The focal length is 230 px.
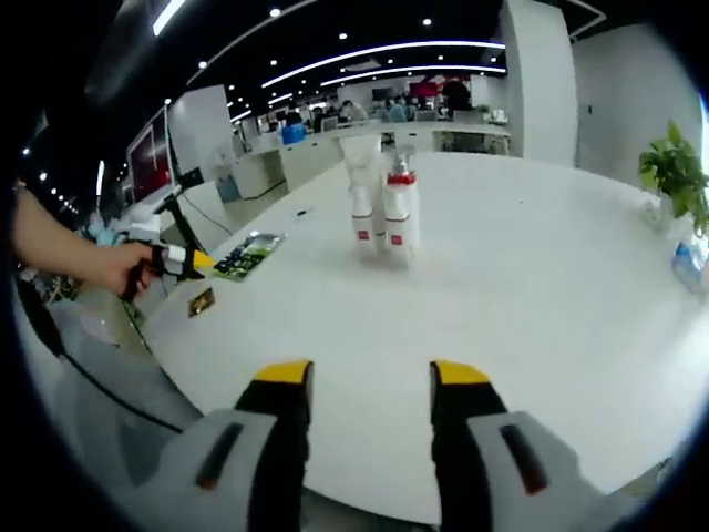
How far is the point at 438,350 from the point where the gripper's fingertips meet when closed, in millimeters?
121

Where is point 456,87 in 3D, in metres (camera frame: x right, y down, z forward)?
(1.478, -2.902, 2.893)

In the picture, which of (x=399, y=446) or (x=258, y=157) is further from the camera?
(x=258, y=157)

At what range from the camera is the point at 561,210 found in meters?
0.424

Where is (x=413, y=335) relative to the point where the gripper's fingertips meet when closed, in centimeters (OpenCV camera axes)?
(3.9, 2.8, 11.8)

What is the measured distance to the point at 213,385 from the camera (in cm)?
20.8

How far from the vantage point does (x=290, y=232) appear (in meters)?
0.496

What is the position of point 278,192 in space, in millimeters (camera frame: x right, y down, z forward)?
(-1523, -1145, 3608)

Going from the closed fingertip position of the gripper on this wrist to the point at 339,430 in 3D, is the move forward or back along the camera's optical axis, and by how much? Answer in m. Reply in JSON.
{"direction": "forward", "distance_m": 0.040}

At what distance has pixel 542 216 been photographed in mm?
407

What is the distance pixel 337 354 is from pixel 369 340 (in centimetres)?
3.9

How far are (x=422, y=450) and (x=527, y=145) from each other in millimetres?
2752

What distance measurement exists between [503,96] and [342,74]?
395.8cm

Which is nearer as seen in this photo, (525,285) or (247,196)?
(525,285)

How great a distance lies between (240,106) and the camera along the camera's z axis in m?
4.058

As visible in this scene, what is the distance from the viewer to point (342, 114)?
4.563 meters

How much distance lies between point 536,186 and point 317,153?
2.752 metres

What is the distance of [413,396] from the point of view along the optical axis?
0.188 m

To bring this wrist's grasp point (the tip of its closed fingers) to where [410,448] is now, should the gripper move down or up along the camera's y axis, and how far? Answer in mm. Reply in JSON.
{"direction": "down", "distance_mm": 104}

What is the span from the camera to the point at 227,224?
195.5cm

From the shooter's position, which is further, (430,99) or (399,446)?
(430,99)

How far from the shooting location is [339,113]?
462.3 centimetres

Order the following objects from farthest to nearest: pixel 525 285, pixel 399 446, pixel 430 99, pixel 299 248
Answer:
pixel 430 99 > pixel 299 248 > pixel 525 285 > pixel 399 446

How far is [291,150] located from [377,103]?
3238mm

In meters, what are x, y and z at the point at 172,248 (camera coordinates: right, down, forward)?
(-0.335, -0.019, 0.291)

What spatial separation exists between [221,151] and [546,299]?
476.2 cm

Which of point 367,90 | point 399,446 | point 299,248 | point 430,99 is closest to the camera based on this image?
point 399,446
